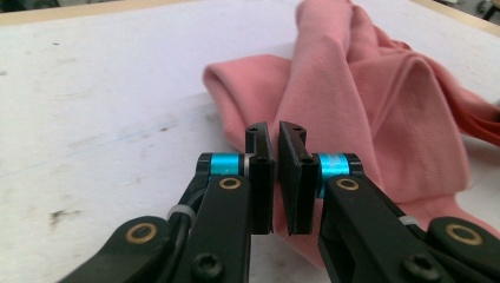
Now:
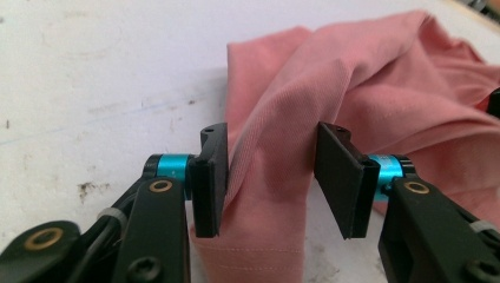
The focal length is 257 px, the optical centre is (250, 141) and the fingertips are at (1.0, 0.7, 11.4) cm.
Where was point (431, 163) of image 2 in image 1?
[393, 164]
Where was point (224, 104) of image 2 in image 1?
[196, 128]
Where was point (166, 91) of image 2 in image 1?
[141, 121]
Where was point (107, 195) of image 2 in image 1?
[77, 220]
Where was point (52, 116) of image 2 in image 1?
[36, 152]
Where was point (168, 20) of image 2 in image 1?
[149, 57]
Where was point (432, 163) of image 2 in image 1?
[394, 164]
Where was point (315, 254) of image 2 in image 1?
[276, 269]
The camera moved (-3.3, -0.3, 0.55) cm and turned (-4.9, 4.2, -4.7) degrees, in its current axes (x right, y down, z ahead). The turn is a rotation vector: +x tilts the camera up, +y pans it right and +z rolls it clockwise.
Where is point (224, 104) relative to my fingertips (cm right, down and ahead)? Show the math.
Match in image 1: (196, 128)
Lens distortion: small
Without the rotation = (196, 128) rotated by (4.9, -4.2, 4.7) degrees = (178, 100)
Disparity in x = 178 - 224 = -46 px
Pixels from centre = 178 - 250 = -72 px
Depth = (focal length * move right - pixels from centre * move ahead) / disparity = (257 * (-3.3) - (-72) * 0.55) / (-46) = (-848.1 - (-39.6)) / (-46) = -808.5 / (-46) = 17.6 cm
Right of the camera = (x - centre x) * depth / focal length = (224 - 250) * 17.6 / 257 = -1.8 cm
Down from the camera = (y - centre y) * depth / focal length = (104 - 141) * 17.6 / 257 = -2.5 cm
From the fingertips = (right, down, depth) - fingertips = (-1.8, -2.5, 17.6) - (1.0, 0.7, 11.4) = (-2.8, -3.2, 6.2) cm
Would the fingertips close on that exact spot? no
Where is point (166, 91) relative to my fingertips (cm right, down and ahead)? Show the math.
Match in image 1: (141, 121)
Lens distortion: small
Without the rotation = (141, 121) rotated by (4.9, -4.2, 4.7) degrees = (120, 87)
Disparity in x = 120 - 166 = -46 px
Pixels from centre = 120 - 250 = -130 px
Depth = (focal length * move right - pixels from centre * move ahead) / disparity = (257 * (-3.3) - (-130) * 0.55) / (-46) = (-848.1 - (-71.5)) / (-46) = -776.6 / (-46) = 16.9 cm
Right of the camera = (x - centre x) * depth / focal length = (166 - 250) * 16.9 / 257 = -5.5 cm
Down from the camera = (y - centre y) * depth / focal length = (91 - 141) * 16.9 / 257 = -3.3 cm
From the fingertips = (right, down, depth) - fingertips = (-5.5, -3.3, 16.9) - (1.0, 0.7, 11.4) = (-6.5, -4.0, 5.5) cm
Would the fingertips close on that exact spot? no
